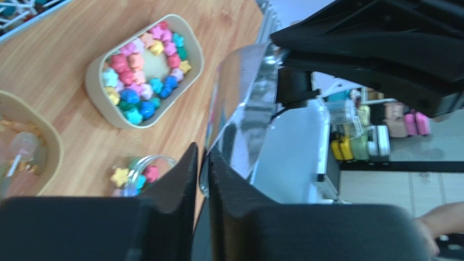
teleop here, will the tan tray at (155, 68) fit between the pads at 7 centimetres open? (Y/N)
N
